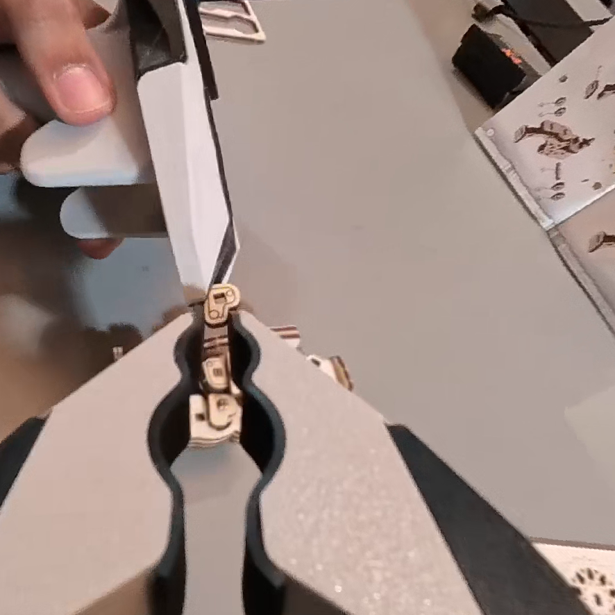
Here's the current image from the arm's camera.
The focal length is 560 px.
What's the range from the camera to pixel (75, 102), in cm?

16.1 centimeters.

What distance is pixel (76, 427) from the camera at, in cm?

8.6 centimeters.

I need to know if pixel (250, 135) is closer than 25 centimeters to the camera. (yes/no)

No.

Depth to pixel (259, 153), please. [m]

0.312 meters.

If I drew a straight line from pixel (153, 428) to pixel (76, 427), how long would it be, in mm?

13 millimeters.

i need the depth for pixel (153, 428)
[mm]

88 millimeters.

